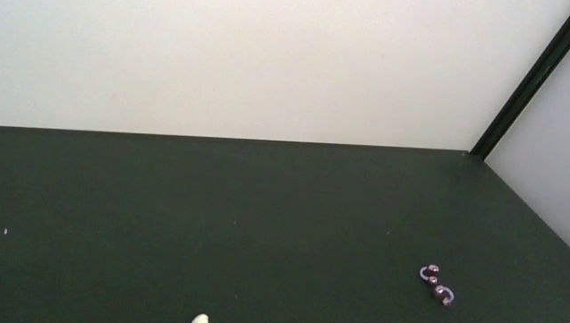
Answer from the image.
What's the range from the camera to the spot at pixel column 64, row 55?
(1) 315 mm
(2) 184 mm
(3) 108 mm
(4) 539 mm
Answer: 4
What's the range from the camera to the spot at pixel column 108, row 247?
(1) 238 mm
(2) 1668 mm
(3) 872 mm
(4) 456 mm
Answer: 4
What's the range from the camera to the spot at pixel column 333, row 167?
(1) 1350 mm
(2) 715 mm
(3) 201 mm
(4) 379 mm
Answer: 2
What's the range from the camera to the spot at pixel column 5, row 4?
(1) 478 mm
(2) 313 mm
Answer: 1
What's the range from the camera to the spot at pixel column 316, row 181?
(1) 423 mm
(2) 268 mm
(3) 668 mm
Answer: 3
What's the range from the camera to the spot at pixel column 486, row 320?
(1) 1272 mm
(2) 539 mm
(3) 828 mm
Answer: 2
